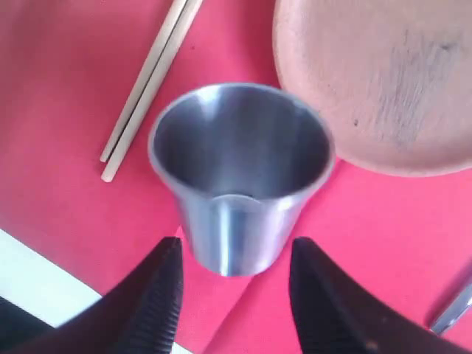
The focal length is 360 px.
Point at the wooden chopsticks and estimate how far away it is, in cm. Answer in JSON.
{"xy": [148, 88], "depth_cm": 21.7}
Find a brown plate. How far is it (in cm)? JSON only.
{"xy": [383, 82], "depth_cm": 19.7}
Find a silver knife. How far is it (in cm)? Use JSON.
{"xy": [451, 313], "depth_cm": 22.7}
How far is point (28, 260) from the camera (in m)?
0.255
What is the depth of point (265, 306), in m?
0.241
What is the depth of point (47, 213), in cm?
24.6
